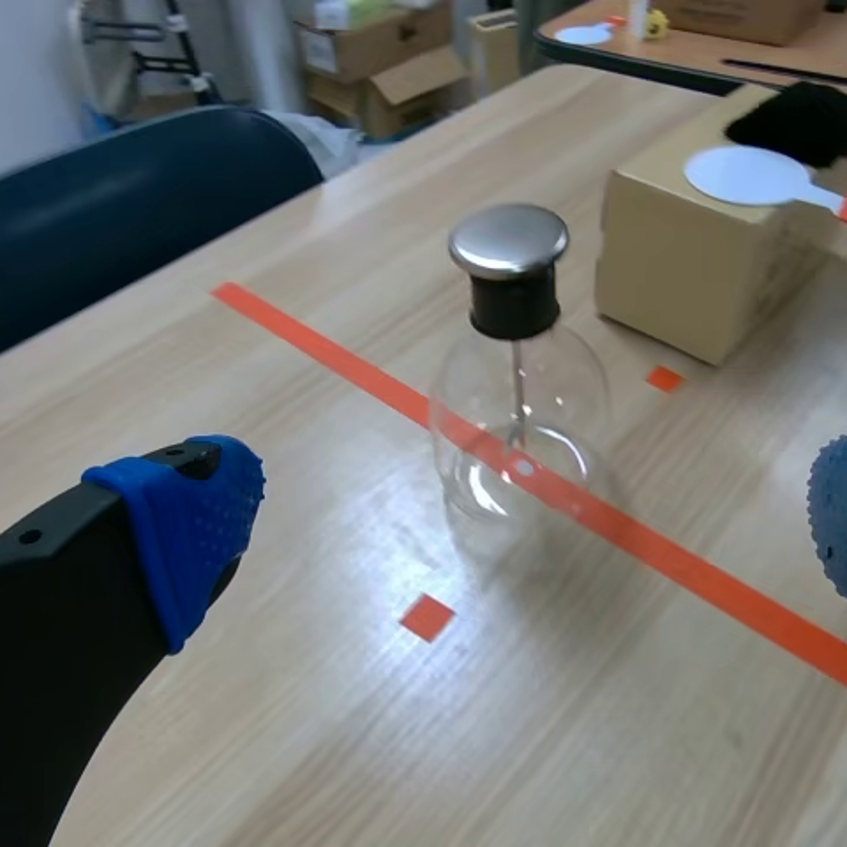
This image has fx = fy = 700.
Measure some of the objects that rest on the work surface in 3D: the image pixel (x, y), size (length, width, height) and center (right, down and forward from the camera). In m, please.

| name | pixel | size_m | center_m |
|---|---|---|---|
| clear glass bottle | [523, 383] | [0.081, 0.056, 0.154] | [0.043, -0.014, 0.326] |

